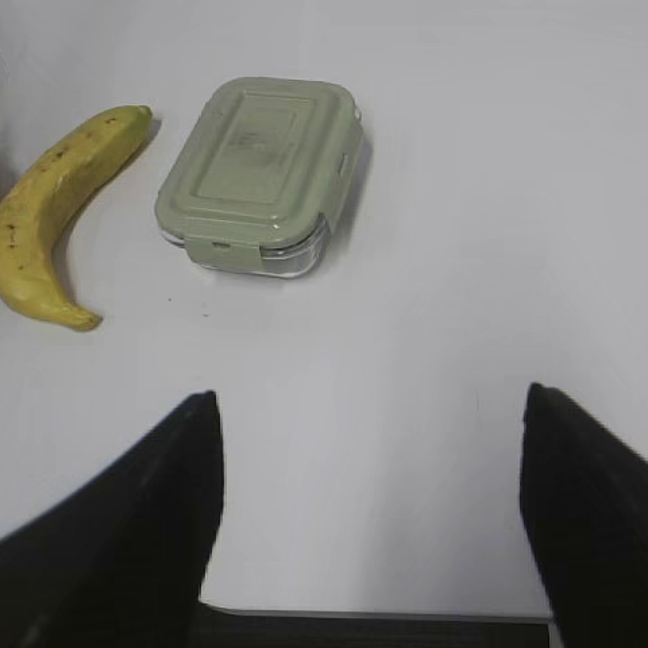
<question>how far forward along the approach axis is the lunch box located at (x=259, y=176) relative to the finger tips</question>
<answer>29.2 cm</answer>
